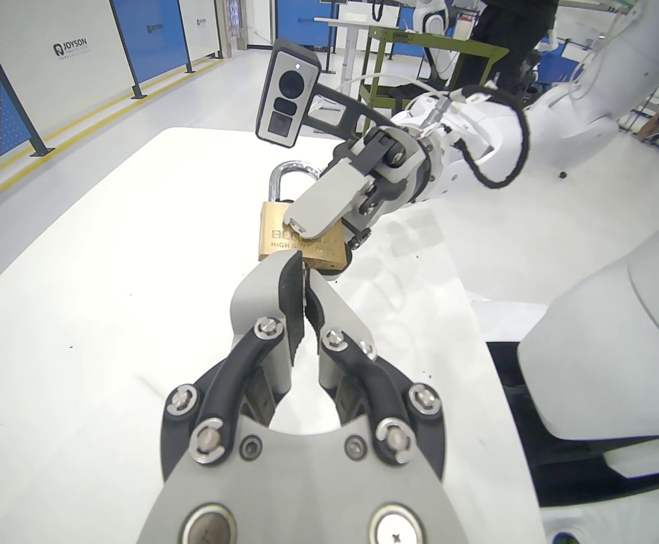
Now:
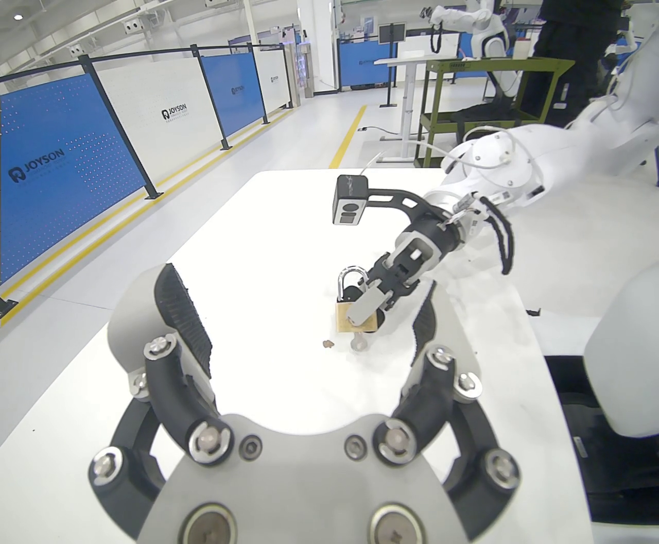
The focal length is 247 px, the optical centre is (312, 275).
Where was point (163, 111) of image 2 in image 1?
[56, 45]
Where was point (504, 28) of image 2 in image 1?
[446, 6]
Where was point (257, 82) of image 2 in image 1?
[179, 23]
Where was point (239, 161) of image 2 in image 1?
[155, 113]
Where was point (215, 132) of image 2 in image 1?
[125, 77]
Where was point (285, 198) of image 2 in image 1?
[199, 163]
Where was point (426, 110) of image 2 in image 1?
[366, 81]
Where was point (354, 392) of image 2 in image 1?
hidden
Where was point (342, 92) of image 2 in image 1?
hidden
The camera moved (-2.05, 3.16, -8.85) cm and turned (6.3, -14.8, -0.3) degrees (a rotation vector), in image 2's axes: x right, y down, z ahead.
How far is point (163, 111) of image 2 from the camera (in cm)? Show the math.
In image 1: (56, 45)
Lens distortion: too large to triangulate
Depth ≈ 241.9 cm
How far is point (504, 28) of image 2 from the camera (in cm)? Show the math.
In image 1: (446, 6)
Lens distortion: too large to triangulate
Depth ≈ 165.9 cm
